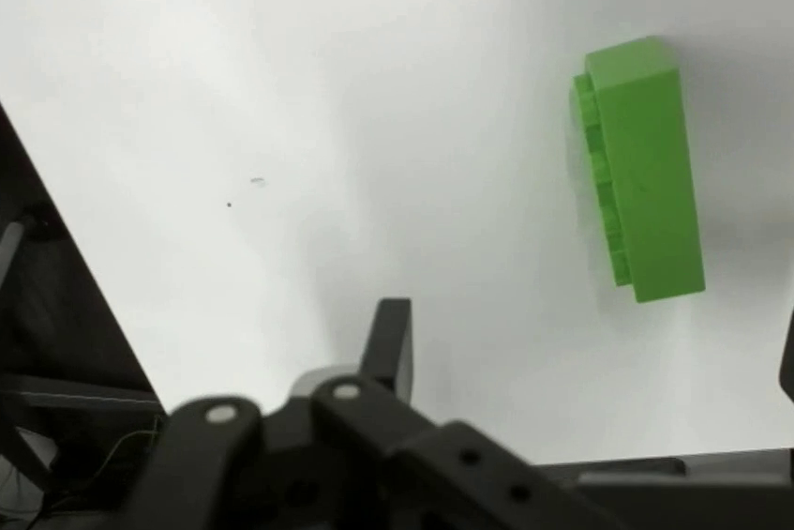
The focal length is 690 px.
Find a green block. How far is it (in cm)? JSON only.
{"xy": [626, 96], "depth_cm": 16.0}
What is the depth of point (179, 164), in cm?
21.4
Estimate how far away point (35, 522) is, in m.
1.578
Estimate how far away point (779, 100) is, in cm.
19.2
